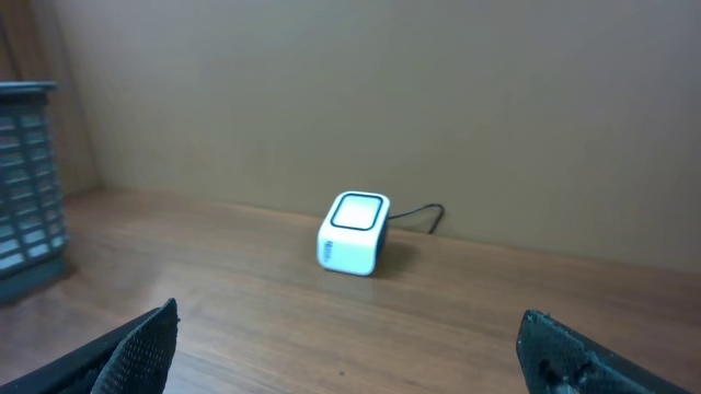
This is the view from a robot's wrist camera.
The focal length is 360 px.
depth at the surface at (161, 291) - 50 cm
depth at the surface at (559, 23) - 48 cm
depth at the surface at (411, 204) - 65 cm
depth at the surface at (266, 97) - 69 cm
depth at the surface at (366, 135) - 64 cm
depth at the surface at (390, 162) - 64 cm
